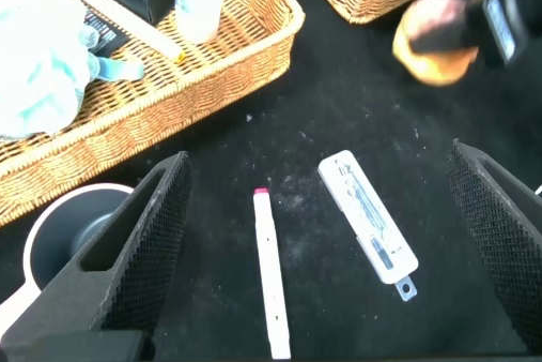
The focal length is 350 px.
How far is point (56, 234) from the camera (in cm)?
24.5
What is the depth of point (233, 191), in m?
0.315
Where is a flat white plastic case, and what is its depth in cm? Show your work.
Position in the image: (368, 225)
Endpoints: (331, 157), (414, 294)
Apparent span = sqrt((414 - 331)**2 + (294 - 157)**2) = 160 px
Physical span ~ 14.5 cm
Distance = focal length * physical span / apparent span = 350 * 14.5 / 160 = 31.7 cm
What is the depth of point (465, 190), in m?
0.107
